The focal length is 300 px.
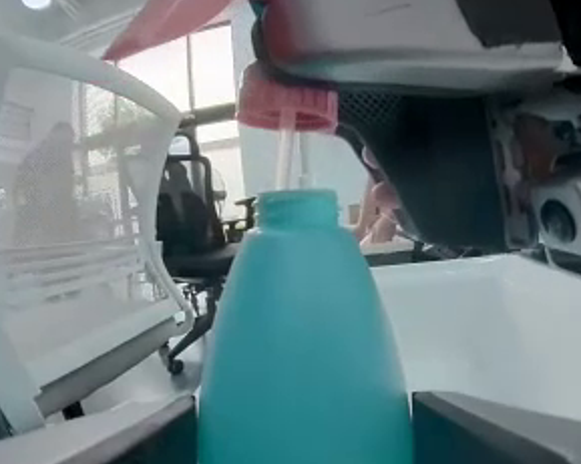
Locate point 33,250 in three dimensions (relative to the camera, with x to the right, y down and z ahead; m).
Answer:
(-0.397, 0.022, 0.389)

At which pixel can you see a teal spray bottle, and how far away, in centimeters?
(302, 404), 7.9 centimeters

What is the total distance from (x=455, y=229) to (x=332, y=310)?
0.246 ft

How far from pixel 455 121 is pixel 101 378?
0.566 metres

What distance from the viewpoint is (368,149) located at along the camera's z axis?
119 mm

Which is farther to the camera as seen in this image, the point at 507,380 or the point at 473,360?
the point at 473,360

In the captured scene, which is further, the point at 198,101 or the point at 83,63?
the point at 198,101

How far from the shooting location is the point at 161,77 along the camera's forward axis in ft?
16.411

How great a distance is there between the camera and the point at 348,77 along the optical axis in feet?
0.253

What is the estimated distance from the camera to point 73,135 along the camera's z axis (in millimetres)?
421

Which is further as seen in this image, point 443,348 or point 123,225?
point 123,225

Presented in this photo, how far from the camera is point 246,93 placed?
0.265 ft

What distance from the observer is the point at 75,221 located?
0.467 meters

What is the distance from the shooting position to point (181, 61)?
493.1cm

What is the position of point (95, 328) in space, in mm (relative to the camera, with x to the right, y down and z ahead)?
(-340, 163, 461)

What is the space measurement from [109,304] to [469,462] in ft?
2.018

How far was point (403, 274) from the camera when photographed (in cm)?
52.5

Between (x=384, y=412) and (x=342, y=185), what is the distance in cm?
479.0
